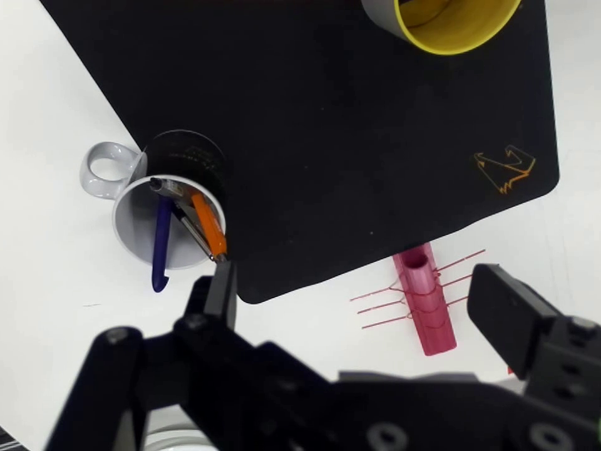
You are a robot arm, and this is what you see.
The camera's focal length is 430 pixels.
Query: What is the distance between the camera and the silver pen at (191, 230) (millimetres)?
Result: 351 mm.
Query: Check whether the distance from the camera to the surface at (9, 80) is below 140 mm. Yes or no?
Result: No.
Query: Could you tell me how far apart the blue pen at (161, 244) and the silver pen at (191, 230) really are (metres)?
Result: 0.027 m.
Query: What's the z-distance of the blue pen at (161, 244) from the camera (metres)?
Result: 0.342 m.
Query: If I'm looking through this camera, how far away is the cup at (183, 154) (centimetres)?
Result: 34.7 cm.
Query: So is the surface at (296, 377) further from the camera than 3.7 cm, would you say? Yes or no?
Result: Yes.
